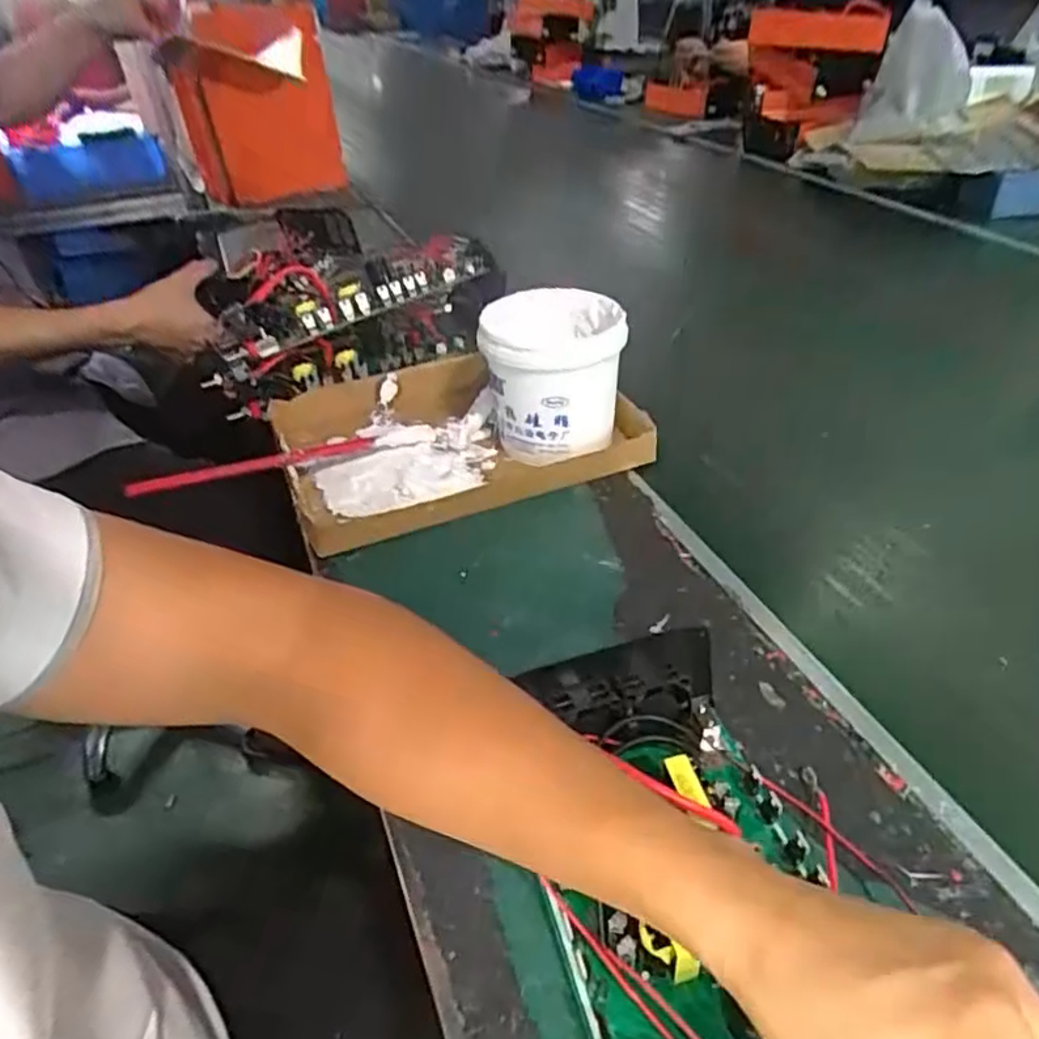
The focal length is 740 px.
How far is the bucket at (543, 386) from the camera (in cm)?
66.5
